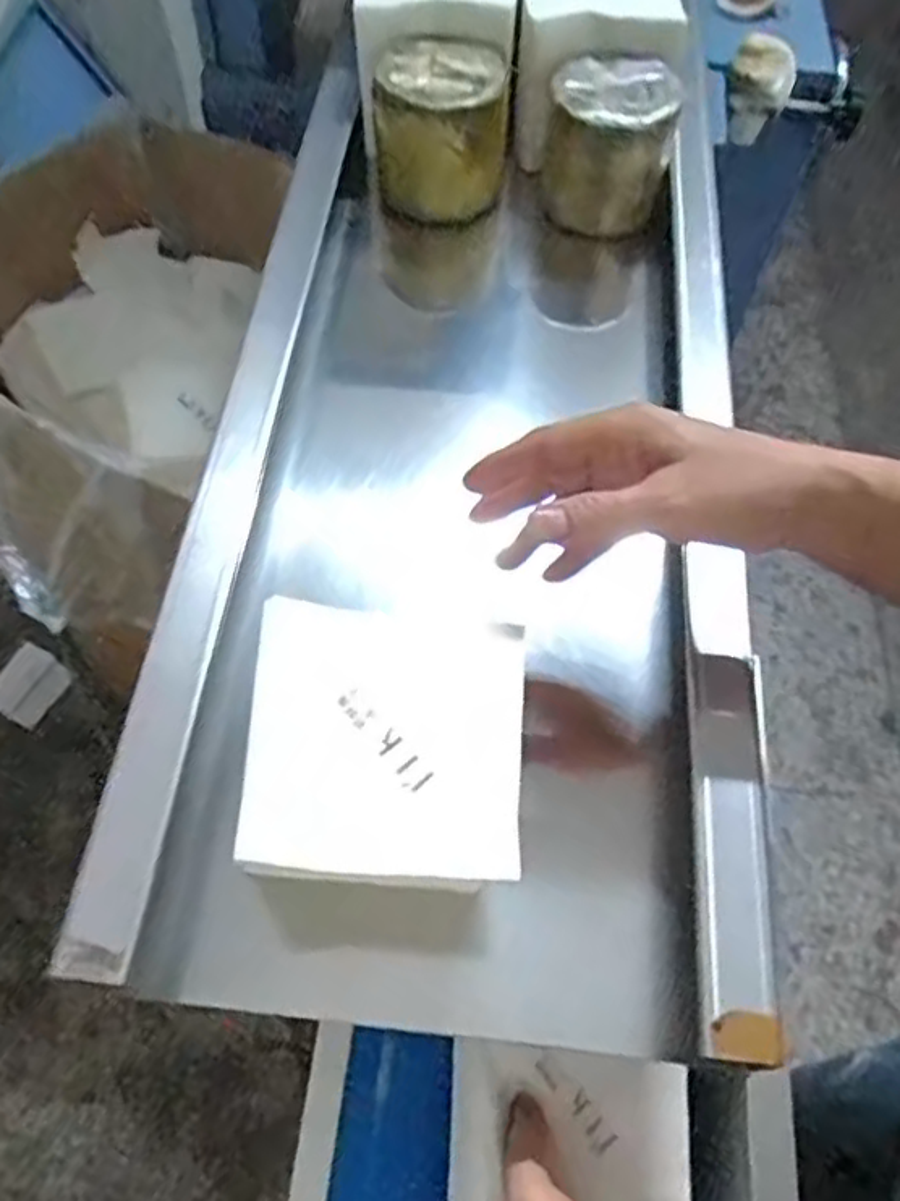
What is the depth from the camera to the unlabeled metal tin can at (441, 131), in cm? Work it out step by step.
Opposite edges: (438, 35), (438, 227)
Actual size across the view ≈ 14.6 cm
Size in pixels = 227 − 35 = 192 px
Focal length ≈ 910 px
Depth = focal length × actual size / size in pixels = 910 × 14.6 / 192 = 69.2 cm
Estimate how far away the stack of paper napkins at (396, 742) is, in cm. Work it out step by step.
Opposite edges: (378, 612), (378, 884)
Actual size across the view ≈ 11.6 cm
Size in pixels = 884 − 612 = 272 px
Depth = focal length × actual size / size in pixels = 910 × 11.6 / 272 = 38.8 cm
